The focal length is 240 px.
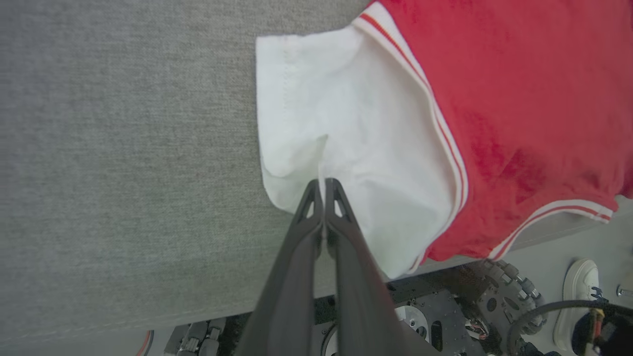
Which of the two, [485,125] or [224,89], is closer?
[224,89]

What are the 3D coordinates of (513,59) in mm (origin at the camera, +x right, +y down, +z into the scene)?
(130, -73, 154)

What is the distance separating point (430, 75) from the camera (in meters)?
0.133

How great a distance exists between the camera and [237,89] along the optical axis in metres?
0.111

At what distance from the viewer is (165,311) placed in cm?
12.1

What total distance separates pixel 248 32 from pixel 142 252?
11.4 cm

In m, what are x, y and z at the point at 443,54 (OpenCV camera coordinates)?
(0.074, -0.067, 0.137)

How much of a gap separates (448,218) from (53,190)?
0.181m

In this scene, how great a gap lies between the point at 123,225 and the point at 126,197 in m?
0.013

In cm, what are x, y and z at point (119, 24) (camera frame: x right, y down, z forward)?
(-8.1, -6.0, 9.6)

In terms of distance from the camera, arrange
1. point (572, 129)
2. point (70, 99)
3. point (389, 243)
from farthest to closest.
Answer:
point (572, 129) > point (389, 243) > point (70, 99)

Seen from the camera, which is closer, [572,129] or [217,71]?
[217,71]

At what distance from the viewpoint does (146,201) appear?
4.21 inches

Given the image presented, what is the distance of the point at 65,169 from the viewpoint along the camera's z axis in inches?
3.80

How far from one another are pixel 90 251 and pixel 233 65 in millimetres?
106

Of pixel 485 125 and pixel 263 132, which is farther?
pixel 485 125

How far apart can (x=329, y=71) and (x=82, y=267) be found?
14.5 cm

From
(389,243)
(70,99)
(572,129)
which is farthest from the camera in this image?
(572,129)

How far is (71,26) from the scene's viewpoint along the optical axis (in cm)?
9.1

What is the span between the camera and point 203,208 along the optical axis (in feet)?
0.376

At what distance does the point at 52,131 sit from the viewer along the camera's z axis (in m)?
0.093

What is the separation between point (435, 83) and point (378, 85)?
0.126 feet

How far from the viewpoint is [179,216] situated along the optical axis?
11.2cm
